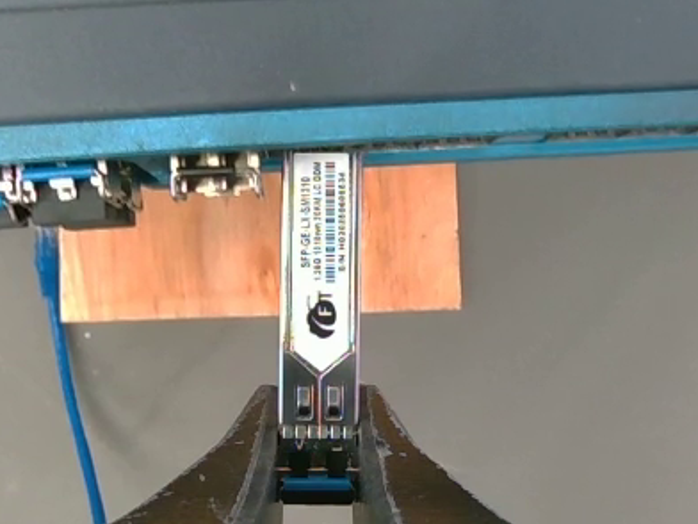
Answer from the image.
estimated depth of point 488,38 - 10.4cm
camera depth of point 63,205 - 11.1cm
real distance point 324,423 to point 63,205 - 5.8cm
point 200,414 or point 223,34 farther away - point 200,414
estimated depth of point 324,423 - 12.5cm
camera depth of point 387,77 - 10.3cm
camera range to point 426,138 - 10.6cm
